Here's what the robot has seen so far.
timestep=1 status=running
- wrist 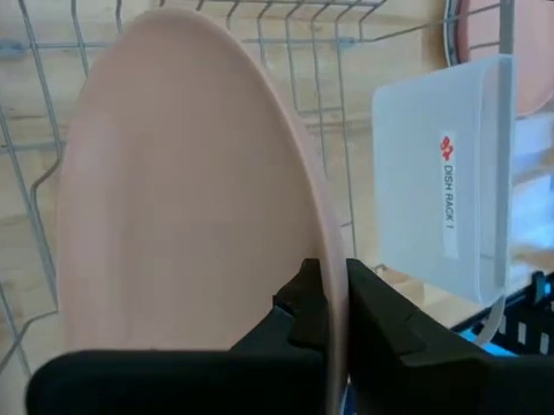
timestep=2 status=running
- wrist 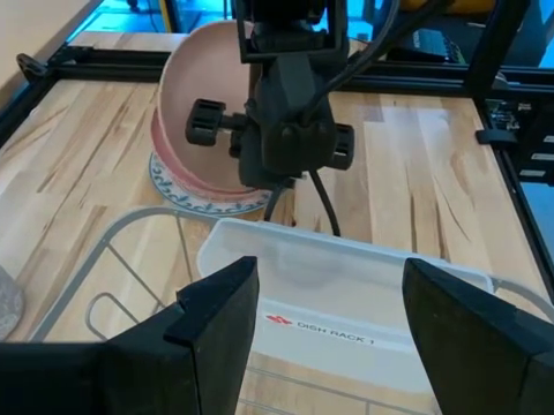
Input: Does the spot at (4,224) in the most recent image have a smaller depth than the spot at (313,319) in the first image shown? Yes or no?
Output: No
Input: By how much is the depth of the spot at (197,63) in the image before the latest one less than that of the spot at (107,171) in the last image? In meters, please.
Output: 0.394
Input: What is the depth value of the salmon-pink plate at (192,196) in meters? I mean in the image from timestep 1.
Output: 0.155
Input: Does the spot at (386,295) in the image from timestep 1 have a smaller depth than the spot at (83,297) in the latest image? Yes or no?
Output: Yes
